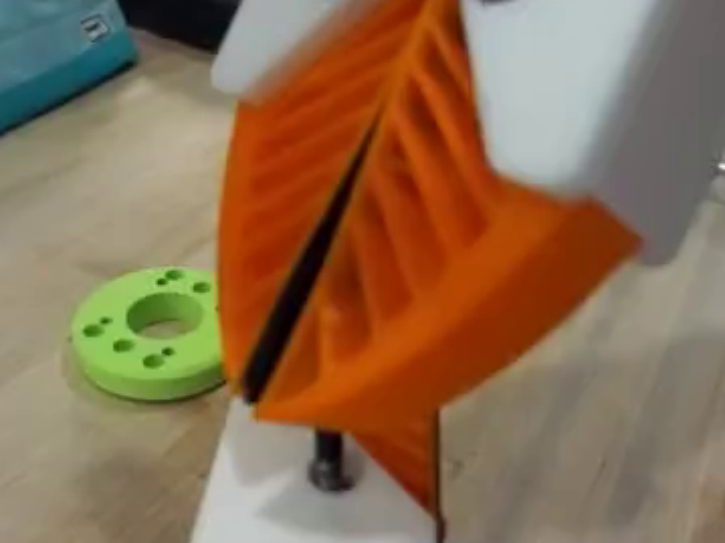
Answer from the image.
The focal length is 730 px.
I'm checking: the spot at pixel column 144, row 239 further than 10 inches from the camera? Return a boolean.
True

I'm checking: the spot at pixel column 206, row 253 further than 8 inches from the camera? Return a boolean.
True

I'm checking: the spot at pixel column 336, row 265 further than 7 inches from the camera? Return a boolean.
False

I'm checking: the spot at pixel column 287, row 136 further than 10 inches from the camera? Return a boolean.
False

